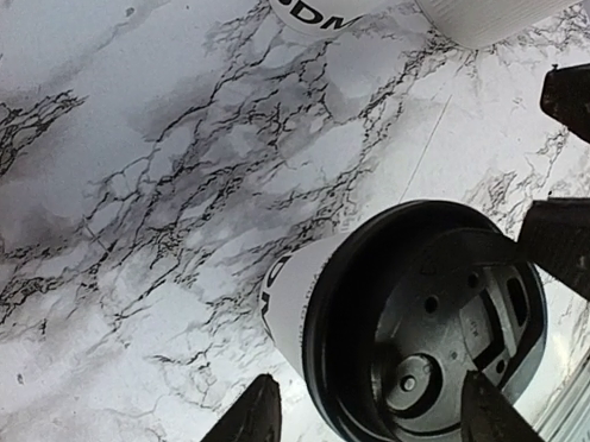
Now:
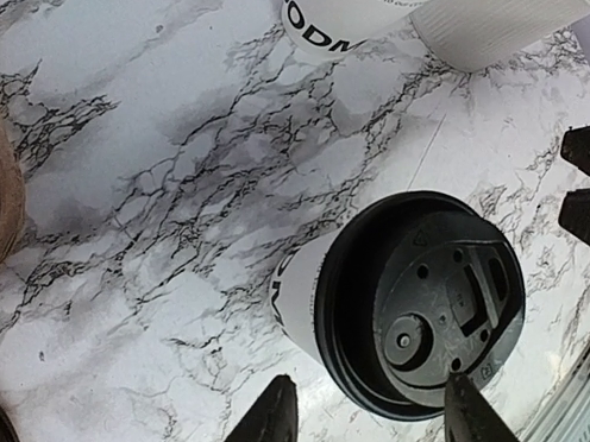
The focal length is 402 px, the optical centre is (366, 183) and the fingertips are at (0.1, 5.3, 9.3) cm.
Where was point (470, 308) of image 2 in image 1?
[485, 337]
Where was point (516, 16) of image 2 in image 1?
out of view
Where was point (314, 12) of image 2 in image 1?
out of view
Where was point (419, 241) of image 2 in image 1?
[427, 270]
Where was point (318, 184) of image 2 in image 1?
[311, 179]
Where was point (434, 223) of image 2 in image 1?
[445, 246]
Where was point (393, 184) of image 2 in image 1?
[394, 175]
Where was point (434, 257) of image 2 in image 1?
[445, 285]
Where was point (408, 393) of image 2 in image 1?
out of view
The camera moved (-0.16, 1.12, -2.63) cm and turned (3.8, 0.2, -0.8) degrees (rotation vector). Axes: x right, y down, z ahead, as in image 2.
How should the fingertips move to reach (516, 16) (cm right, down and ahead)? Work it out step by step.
In image 1: out of view, so can't triangulate
Estimated depth ≈ 26.2 cm
Right of the camera ≈ 11.0 cm
Down from the camera ≈ -12.2 cm
From the fingertips = (right, down, depth) − fingertips = (11.0, -12.2, 26.2) − (0.1, 5.3, 9.3) = (10.9, -17.5, 16.9) cm
Between the fingers? no
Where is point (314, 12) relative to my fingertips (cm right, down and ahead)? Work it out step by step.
In image 1: out of view, so can't triangulate
Estimated depth ≈ 22.2 cm
Right of the camera ≈ -3.1 cm
Down from the camera ≈ -10.1 cm
From the fingertips = (right, down, depth) − fingertips = (-3.1, -10.1, 22.2) − (0.1, 5.3, 9.3) = (-3.2, -15.4, 12.9) cm
Between the fingers? no
